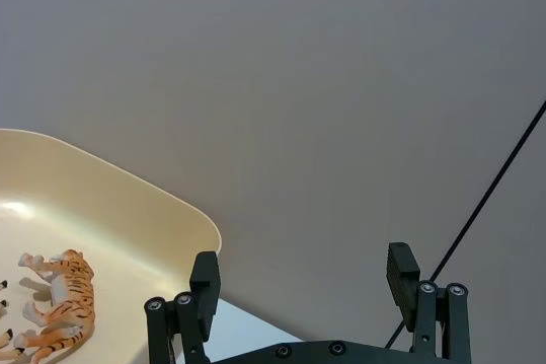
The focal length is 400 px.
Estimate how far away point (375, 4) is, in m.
0.276
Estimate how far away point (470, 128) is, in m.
0.286
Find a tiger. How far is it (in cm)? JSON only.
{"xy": [68, 275], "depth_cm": 31.3}
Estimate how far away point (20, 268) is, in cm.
33.6
